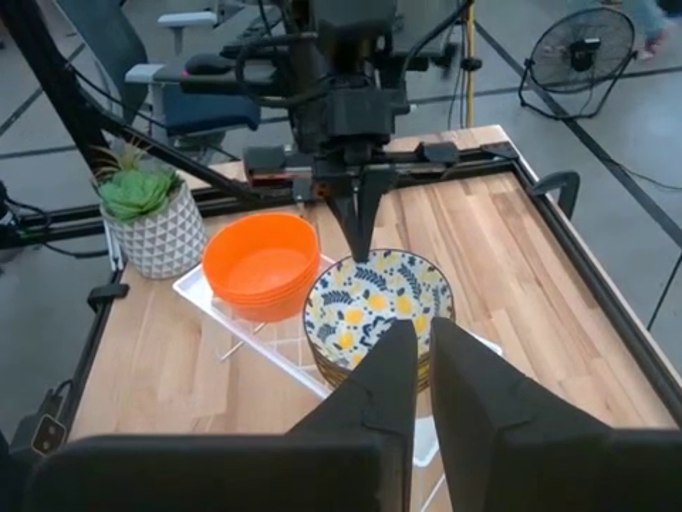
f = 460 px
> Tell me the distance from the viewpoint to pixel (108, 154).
0.74 m
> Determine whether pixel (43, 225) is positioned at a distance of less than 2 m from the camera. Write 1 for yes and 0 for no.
1
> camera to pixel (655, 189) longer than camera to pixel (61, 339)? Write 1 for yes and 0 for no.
1
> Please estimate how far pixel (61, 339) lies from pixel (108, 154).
1.36 m
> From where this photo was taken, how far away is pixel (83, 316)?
1.88 m
